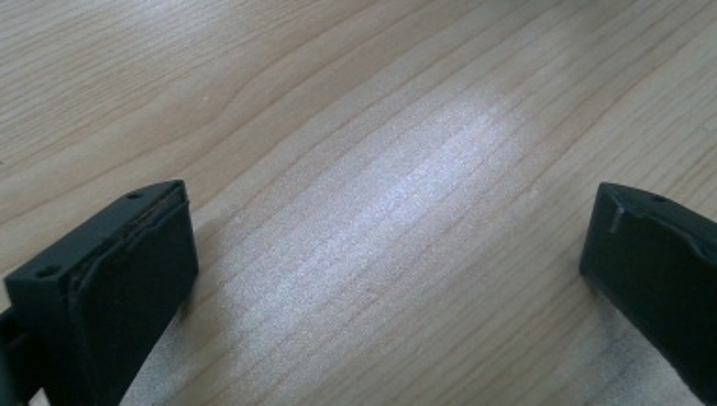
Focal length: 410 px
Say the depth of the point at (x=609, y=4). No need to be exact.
around 13cm
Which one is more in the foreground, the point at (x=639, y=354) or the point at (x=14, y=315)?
the point at (x=14, y=315)
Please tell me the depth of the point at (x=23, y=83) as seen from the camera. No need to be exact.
around 12cm
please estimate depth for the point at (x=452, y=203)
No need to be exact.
around 11cm
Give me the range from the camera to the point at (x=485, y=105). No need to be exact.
around 12cm
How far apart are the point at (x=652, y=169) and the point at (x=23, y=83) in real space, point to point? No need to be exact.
around 18cm
